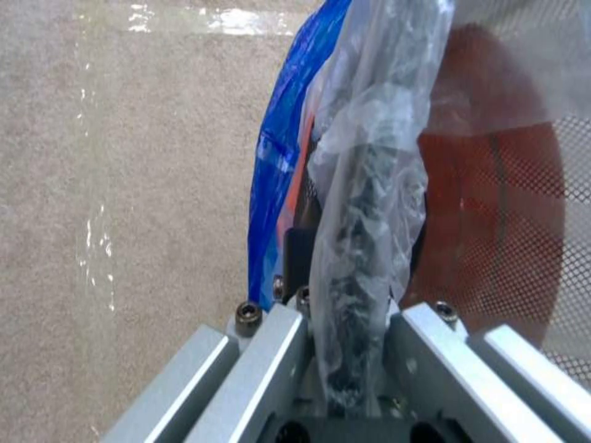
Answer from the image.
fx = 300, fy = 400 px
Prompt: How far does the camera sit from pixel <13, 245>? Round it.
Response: 38 centimeters

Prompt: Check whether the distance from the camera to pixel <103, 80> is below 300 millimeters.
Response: no

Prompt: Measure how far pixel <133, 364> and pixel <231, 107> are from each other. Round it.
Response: 32 centimeters

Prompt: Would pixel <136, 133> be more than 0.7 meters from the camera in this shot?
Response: no

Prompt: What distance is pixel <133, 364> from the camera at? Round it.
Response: 38 centimeters

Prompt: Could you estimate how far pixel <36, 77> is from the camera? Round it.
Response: 43 centimeters

